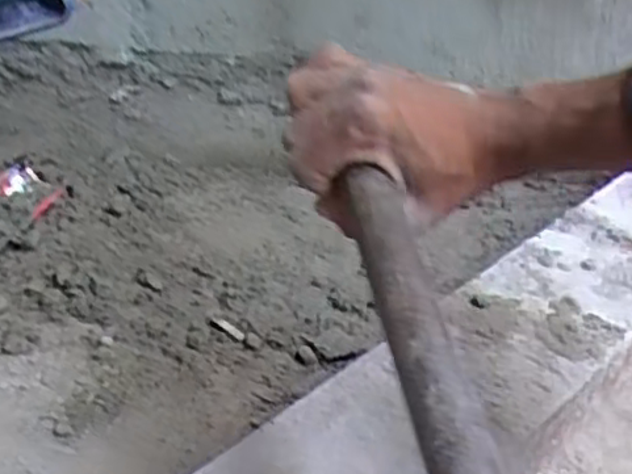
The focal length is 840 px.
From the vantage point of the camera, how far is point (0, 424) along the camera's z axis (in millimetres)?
630

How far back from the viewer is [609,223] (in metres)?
0.72

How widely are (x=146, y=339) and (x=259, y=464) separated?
0.849 feet

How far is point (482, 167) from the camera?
1.432ft

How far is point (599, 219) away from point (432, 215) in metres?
0.33

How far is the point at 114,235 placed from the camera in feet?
2.73

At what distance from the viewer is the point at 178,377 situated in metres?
0.67

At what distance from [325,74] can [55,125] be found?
0.56 m

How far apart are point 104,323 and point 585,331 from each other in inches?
15.54

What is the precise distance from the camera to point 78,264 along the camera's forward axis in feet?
2.54

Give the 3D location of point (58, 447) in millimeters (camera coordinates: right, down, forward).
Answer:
(-186, 152, 611)

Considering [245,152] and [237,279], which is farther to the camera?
[245,152]

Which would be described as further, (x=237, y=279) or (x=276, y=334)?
(x=237, y=279)

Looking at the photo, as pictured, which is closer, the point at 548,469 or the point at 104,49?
the point at 548,469

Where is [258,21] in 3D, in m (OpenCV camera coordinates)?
(-0.060, -0.226, 0.883)

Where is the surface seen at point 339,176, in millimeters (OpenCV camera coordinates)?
(12, -32, 441)

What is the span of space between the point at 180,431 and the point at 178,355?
0.09 metres

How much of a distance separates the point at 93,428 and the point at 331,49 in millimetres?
335

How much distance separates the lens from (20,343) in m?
0.70

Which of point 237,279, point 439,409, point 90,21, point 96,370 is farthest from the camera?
point 90,21

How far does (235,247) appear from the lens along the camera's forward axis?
2.765 ft

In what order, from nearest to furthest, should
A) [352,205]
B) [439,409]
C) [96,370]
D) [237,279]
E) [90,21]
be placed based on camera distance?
[439,409] < [352,205] < [96,370] < [237,279] < [90,21]

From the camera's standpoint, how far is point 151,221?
0.86 meters
